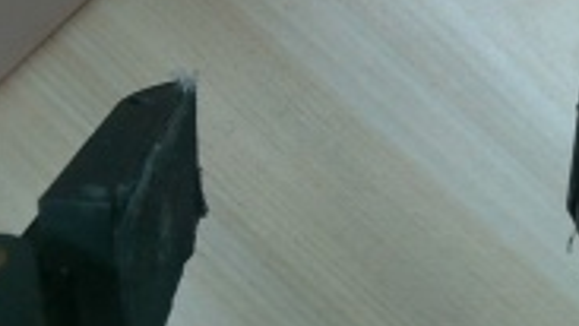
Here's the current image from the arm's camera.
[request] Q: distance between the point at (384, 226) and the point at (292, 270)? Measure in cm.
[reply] Approximately 2.6 centimeters.
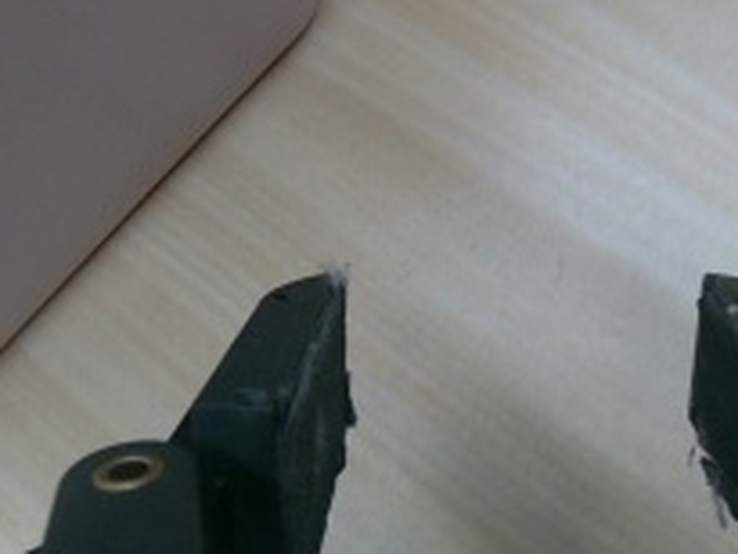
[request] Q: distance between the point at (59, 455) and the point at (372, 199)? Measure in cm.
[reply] Approximately 7.4 centimeters.
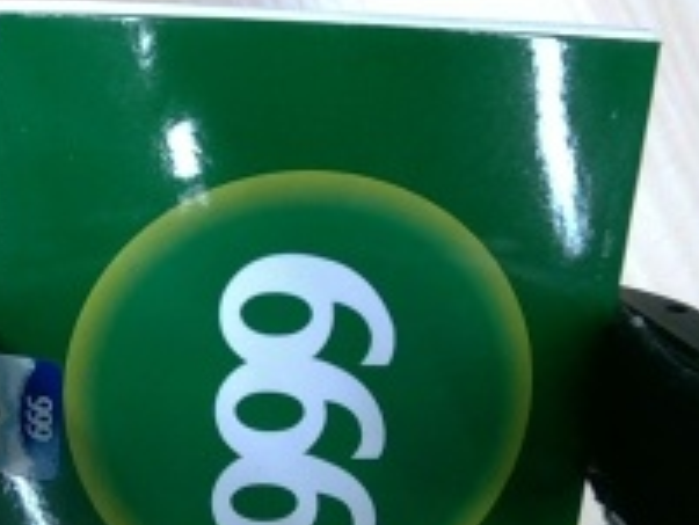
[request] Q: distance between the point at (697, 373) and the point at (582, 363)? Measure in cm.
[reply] Approximately 1.4 centimeters.
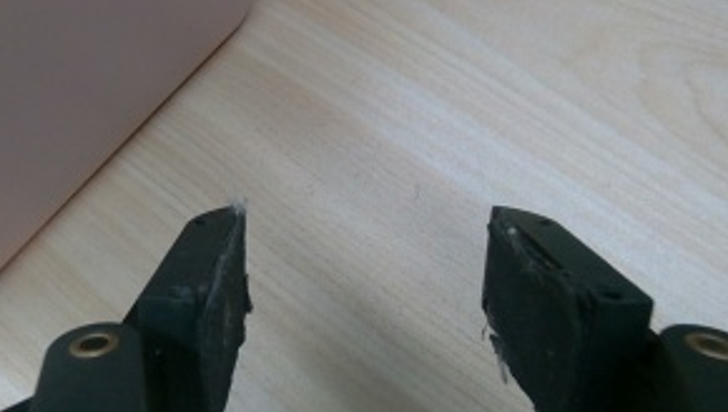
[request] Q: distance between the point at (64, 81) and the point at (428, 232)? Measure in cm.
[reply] Approximately 9.6 centimeters.
